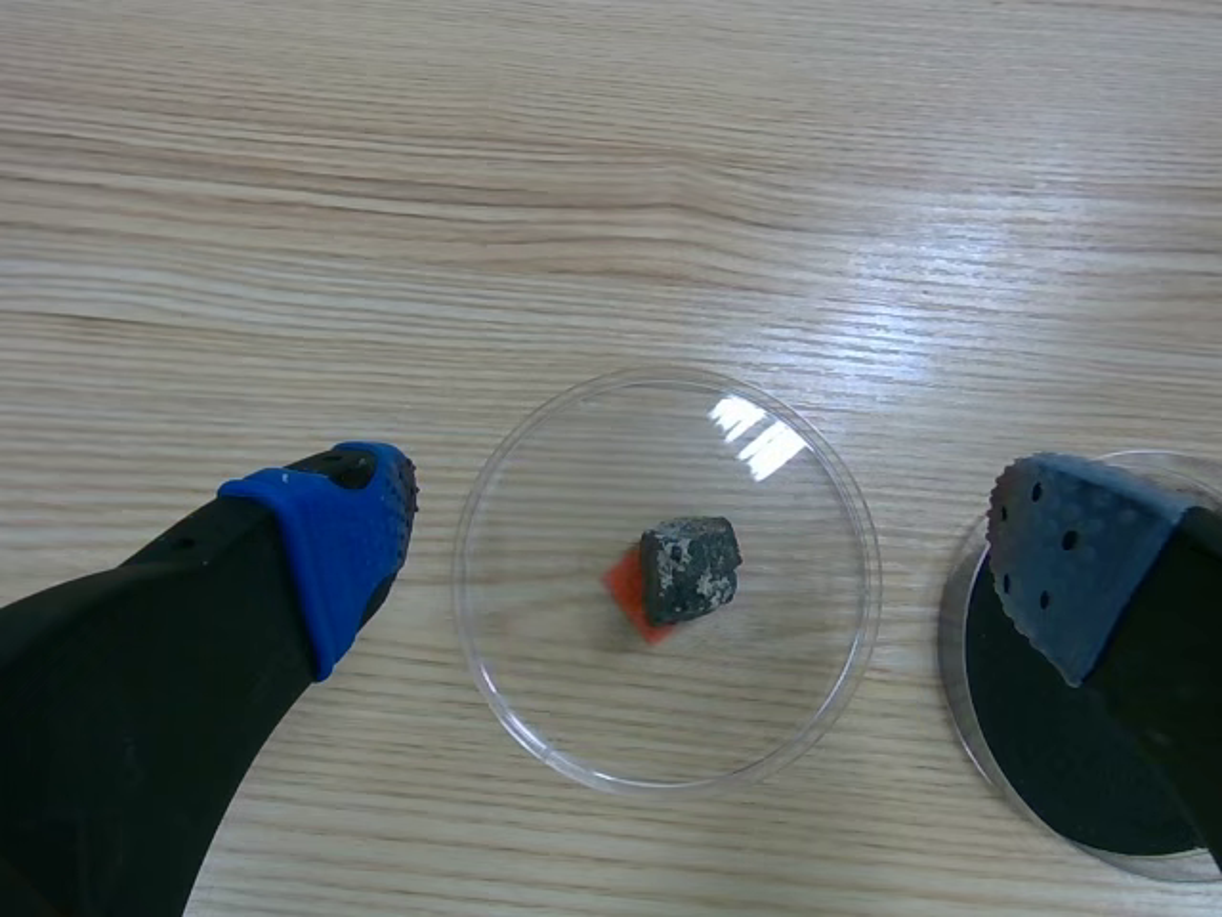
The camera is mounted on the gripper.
The petri dish at (701, 711) vs the small dark grey mineral chunk: smaller in real life is the small dark grey mineral chunk.
The vertical direction in the picture that takes the petri dish at (701, 711) to the small dark grey mineral chunk is up.
